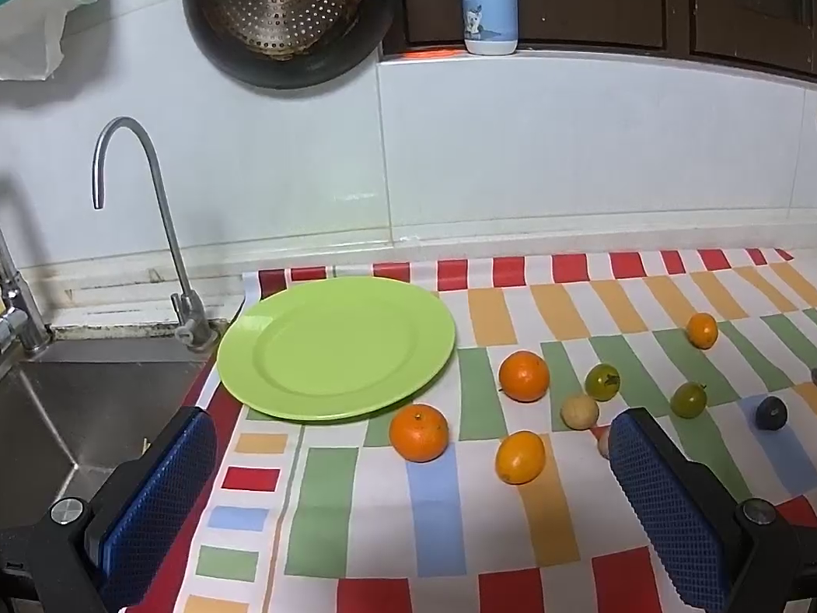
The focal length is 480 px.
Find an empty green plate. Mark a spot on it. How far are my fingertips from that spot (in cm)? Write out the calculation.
Where the fingertips would meet: pixel (412, 399), depth ≈ 13.1 cm
Empty green plate: pixel (337, 348), depth ≈ 43.6 cm
Forward = object depth − fingertip depth = 43.6 − 13.1 = 30.5 cm
Right of the fingertips ≈ -7.0 cm
Down from the fingertips ≈ 3.3 cm
Total distance = √(forward² + right² + down²) = √(30.5² + (-7.0)² + 3.3²) = 31.5 cm
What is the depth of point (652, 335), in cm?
42.1
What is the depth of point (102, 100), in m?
0.448
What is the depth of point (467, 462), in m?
0.311
